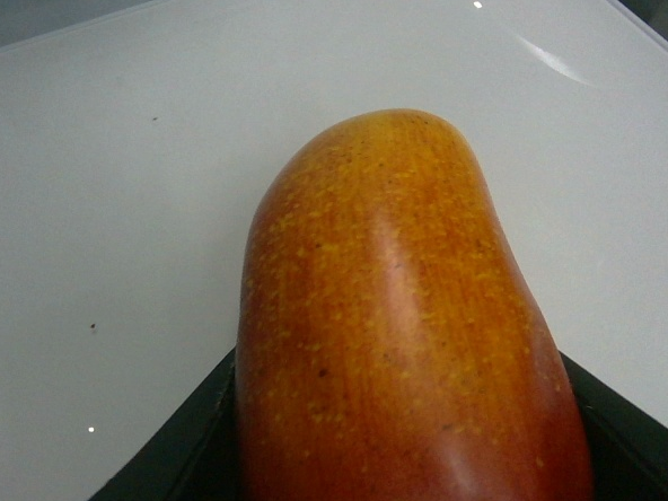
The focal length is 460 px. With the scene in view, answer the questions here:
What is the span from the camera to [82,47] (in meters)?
0.171

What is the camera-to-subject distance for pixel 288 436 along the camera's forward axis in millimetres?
62

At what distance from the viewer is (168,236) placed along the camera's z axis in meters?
0.138

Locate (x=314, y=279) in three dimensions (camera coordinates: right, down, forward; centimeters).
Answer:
(-0.3, 0.4, 6.7)

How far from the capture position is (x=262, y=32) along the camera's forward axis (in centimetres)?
17.7

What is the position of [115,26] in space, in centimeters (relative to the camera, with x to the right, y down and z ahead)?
(-8.3, -8.6, 17.6)

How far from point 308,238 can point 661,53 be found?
0.188m

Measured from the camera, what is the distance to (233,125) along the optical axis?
156 millimetres

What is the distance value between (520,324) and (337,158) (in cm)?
4.0

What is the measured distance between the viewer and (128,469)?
64 mm

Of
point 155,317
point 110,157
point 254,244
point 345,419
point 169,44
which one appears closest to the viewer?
point 345,419

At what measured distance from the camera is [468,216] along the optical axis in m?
0.075

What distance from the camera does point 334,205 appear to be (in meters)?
0.073

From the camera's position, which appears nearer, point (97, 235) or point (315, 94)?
point (97, 235)

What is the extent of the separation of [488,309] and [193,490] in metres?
0.051

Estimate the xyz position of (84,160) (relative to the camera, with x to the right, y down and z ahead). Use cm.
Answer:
(-8.2, -2.9, 15.1)

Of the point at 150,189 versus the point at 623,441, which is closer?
the point at 623,441

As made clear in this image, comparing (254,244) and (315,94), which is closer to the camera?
(254,244)

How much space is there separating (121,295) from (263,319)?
0.078 m

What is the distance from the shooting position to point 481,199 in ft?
0.262

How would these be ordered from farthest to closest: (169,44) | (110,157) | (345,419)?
(169,44) > (110,157) > (345,419)

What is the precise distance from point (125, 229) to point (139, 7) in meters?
0.100
